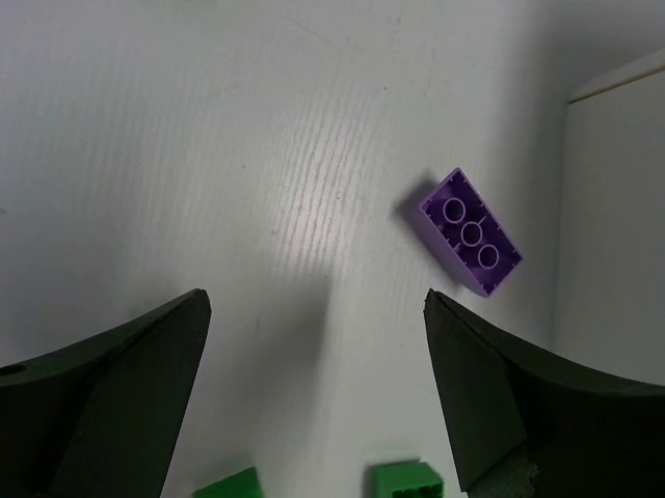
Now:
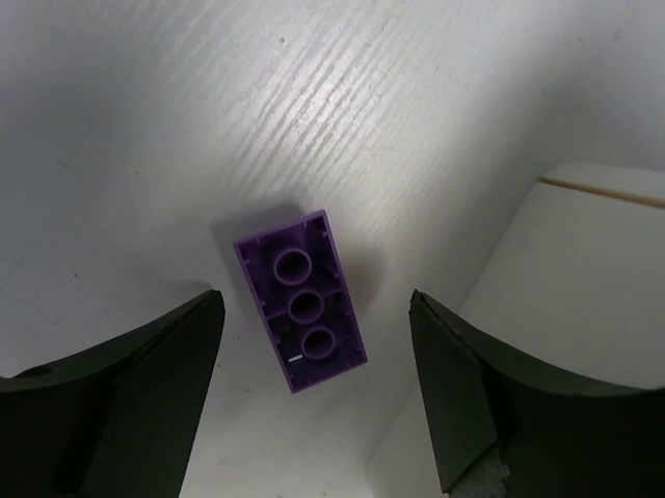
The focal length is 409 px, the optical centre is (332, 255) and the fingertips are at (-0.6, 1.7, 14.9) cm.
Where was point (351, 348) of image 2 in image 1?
[510, 252]
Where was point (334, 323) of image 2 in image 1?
[493, 239]
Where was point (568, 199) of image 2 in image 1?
[605, 101]
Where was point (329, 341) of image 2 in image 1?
[494, 253]
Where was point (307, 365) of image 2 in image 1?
[487, 275]
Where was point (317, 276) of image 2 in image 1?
[470, 211]
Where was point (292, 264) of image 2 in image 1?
[452, 209]
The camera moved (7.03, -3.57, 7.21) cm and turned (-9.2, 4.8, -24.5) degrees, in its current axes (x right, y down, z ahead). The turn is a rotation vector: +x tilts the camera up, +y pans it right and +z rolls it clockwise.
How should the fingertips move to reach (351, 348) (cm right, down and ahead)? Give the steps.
In image 1: (510, 252)
Lens distortion: small
With the camera's turn undone = (510, 252) rotated by (9.2, -4.8, 24.5) degrees = (471, 254)
Disparity in x = 471 − 351 = 120 px
Pixels from centre = 471 − 332 = 139 px
Depth = (focal length × move right − pixels from centre × move ahead) / disparity = (409 × 7.03 − 139 × 7.21) / 120 = (2875.27 − 1002.19) / 120 = 1873.08 / 120 = 15.6 cm
Right of the camera = (x − centre x) × depth / focal length = (351 − 332) × 15.6 / 409 = 0.7 cm
Down from the camera = (y − centre y) × depth / focal length = (348 − 255) × 15.6 / 409 = 3.5 cm
Offset = (right, down, depth) − fingertips = (0.7, 3.5, 15.6) − (-0.6, 1.7, 14.9) = (1.3, 1.8, 0.7) cm
Is that point where the fingertips would close? no
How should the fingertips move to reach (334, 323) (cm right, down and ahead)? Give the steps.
In image 1: (493, 239)
Lens distortion: small
With the camera's turn undone = (493, 239) rotated by (9.2, -4.8, 24.5) degrees = (462, 236)
Disparity in x = 462 − 334 = 128 px
Pixels from centre = 462 − 332 = 130 px
Depth = (focal length × move right − pixels from centre × move ahead) / disparity = (409 × 7.03 − 130 × 7.21) / 128 = (2875.27 − 937.3) / 128 = 1937.97 / 128 = 15.1 cm
Right of the camera = (x − centre x) × depth / focal length = (334 − 332) × 15.1 / 409 = 0.1 cm
Down from the camera = (y − centre y) × depth / focal length = (323 − 255) × 15.1 / 409 = 2.5 cm
Offset = (right, down, depth) − fingertips = (0.1, 2.5, 15.1) − (-0.6, 1.7, 14.9) = (0.7, 0.8, 0.2) cm
Is that point where the fingertips would close? yes
